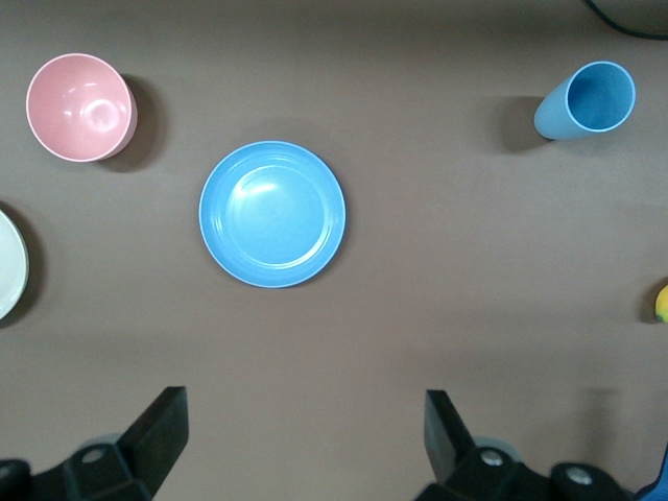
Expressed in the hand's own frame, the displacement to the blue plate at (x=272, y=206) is 2.9 inches to the left, 3.0 inches up and 16.3 inches forward.
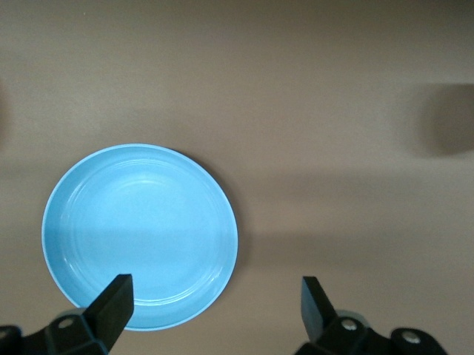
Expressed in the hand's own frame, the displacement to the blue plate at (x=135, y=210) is 3.9 inches to the left, 0.4 inches up and 5.7 inches forward.
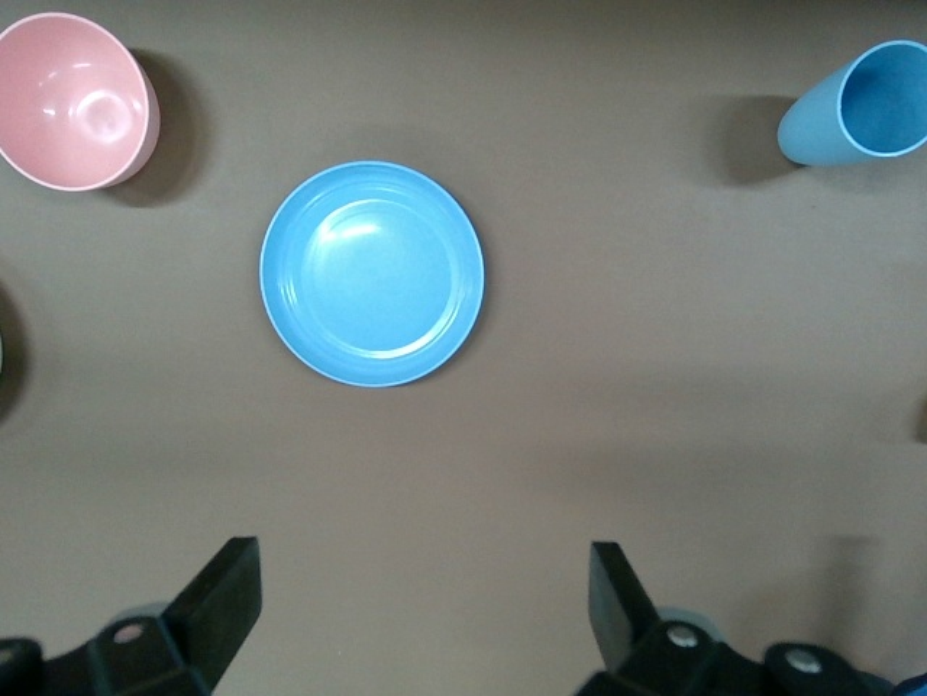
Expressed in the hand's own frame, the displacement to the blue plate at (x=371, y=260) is 2.9 inches to the left, 4.0 inches up and 14.3 inches forward.
